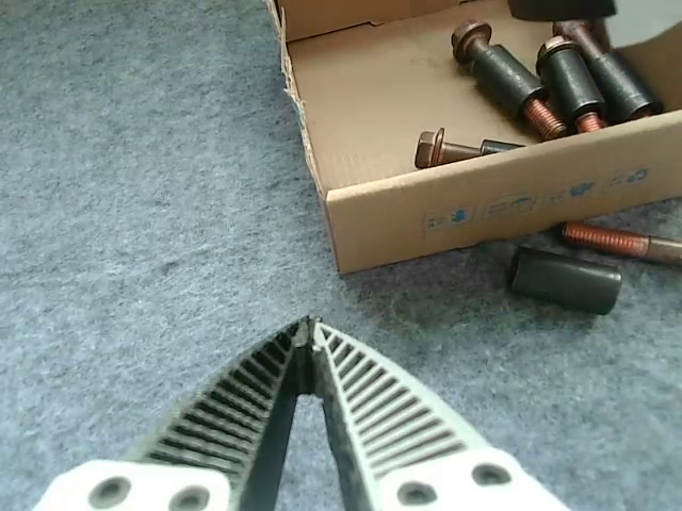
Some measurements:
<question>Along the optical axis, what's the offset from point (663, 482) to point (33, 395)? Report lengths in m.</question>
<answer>0.036 m</answer>
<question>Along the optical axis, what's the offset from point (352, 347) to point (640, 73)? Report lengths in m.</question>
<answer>0.093 m</answer>
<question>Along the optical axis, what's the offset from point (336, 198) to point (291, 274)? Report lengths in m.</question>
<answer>0.049 m</answer>
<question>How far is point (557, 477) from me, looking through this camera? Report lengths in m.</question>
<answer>0.150 m</answer>
